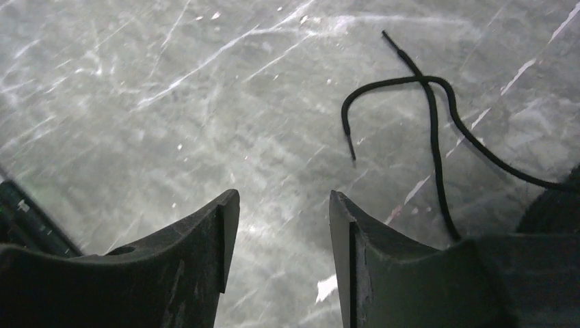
Q: what is distance between the spot at pixel x=150, y=232 and the spot at pixel x=433, y=178
Answer in meters. Leave out the unit.
A: 0.210
Q: What's the distance from my viewpoint to the spot at pixel x=74, y=33 in meters? Leave out the unit.
A: 0.242
Q: Depth reading at the spot at pixel x=179, y=229 in meters? Leave out the unit.
A: 0.094
